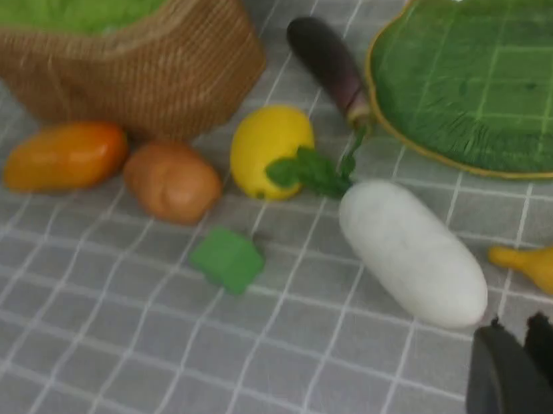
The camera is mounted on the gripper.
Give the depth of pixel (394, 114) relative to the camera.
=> 48.9 centimeters
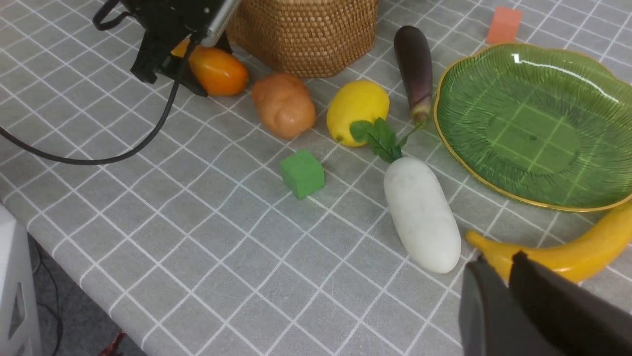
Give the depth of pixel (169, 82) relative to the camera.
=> 59.8 centimeters
